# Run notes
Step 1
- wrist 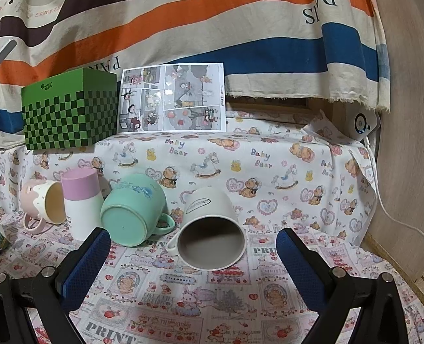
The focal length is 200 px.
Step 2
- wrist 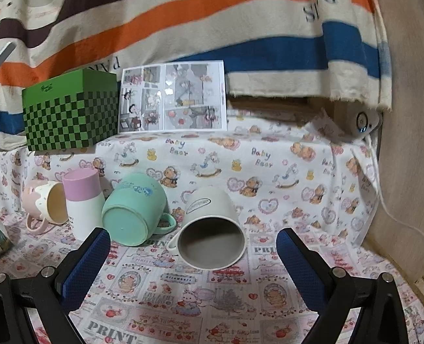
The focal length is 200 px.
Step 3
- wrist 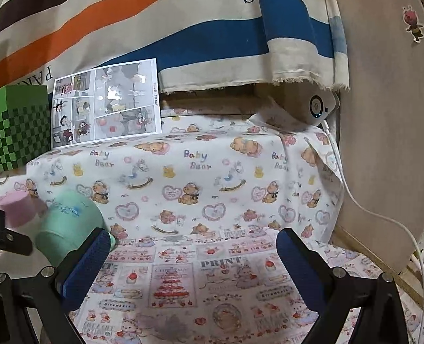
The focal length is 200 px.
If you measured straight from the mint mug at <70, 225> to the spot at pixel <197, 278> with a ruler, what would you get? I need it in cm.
16.9 cm
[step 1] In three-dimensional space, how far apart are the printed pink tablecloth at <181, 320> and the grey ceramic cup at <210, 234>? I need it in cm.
15.0 cm
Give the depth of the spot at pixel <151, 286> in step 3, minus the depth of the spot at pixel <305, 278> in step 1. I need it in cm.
12.7 cm
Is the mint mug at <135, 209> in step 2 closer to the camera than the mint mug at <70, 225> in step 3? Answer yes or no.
No
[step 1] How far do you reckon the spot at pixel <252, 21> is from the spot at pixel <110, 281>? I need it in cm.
46.1 cm
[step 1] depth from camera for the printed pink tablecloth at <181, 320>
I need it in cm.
15.9 cm
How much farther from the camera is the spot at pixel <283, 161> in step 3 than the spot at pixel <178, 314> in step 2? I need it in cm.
13.1 cm
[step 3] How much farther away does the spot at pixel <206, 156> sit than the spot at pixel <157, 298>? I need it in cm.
8.5 cm
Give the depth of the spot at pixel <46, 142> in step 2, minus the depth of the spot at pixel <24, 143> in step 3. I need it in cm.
6.6 cm
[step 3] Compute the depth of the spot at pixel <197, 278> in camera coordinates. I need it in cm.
21.8 cm
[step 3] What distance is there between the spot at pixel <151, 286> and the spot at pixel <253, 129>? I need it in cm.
27.0 cm
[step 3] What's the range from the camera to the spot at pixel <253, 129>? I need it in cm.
31.5 cm
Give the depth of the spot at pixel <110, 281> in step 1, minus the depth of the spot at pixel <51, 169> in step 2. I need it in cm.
-11.1 cm
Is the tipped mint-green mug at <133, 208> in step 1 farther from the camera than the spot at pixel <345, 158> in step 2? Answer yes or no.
No
